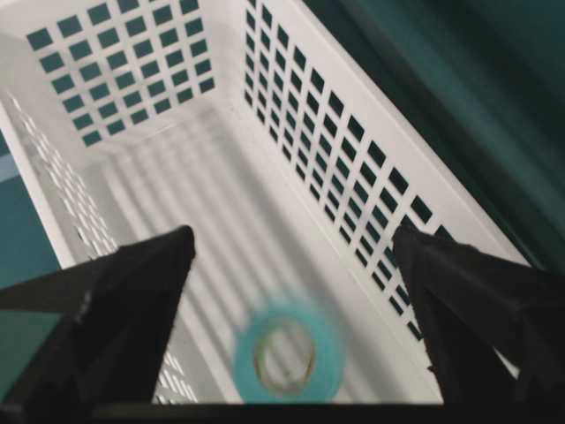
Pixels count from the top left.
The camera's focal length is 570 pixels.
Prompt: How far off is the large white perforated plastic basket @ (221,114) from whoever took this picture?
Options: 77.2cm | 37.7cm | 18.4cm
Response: 37.7cm

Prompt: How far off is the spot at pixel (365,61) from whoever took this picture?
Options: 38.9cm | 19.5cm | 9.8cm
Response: 38.9cm

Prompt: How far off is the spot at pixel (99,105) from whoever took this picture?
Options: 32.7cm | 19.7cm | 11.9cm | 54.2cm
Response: 32.7cm

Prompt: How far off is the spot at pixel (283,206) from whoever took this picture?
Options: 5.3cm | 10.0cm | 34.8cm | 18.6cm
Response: 34.8cm

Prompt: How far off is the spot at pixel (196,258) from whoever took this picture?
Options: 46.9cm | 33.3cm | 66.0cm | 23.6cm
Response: 33.3cm

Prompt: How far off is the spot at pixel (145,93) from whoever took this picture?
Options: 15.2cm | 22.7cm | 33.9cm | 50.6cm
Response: 33.9cm

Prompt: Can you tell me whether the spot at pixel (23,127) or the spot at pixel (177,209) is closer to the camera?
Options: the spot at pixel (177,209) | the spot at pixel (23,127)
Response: the spot at pixel (23,127)

